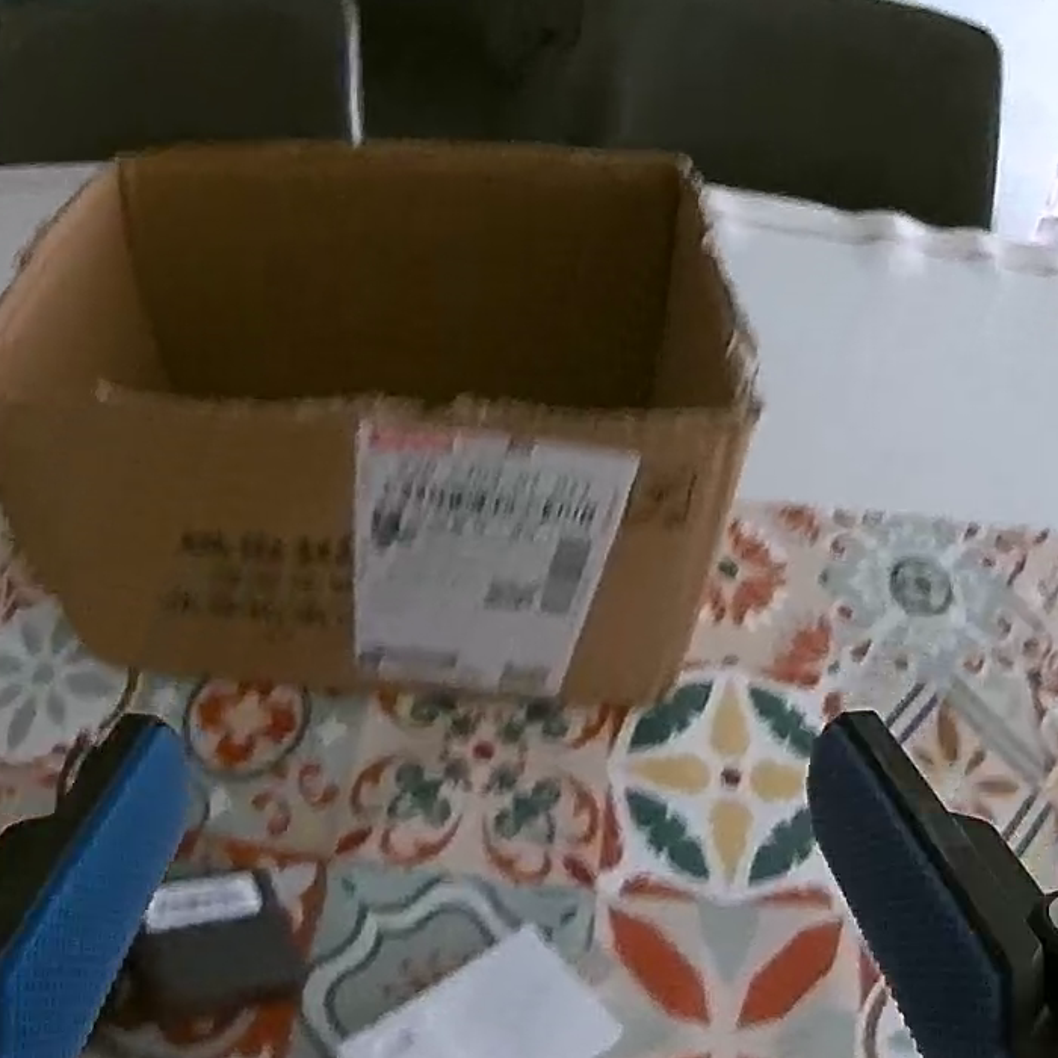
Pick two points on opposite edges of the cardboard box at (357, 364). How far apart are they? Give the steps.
Physical size ≈ 20.3 cm
Edges: (341, 686), (369, 146)
Size in the image = √((369 − 341)² + (686 − 146)²) = 541 px
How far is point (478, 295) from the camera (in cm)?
38.0
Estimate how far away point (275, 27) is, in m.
0.66
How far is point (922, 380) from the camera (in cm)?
49.3
